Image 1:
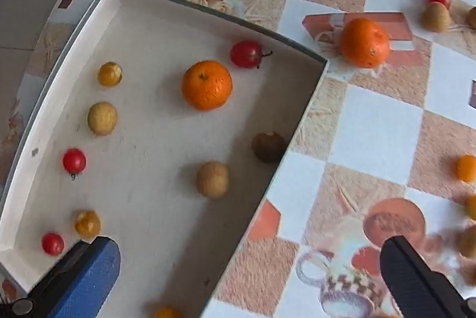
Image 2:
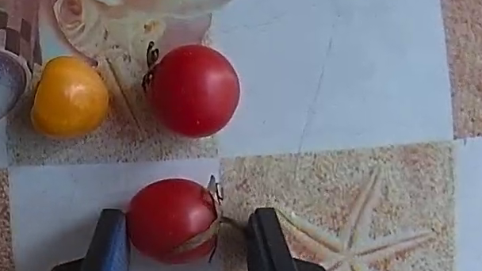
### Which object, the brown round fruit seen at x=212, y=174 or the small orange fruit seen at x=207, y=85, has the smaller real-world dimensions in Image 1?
brown round fruit

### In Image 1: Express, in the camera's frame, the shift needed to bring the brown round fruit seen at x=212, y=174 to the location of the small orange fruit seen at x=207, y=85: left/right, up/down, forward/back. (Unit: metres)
left: 0.005 / up: 0.062 / forward: 0.003

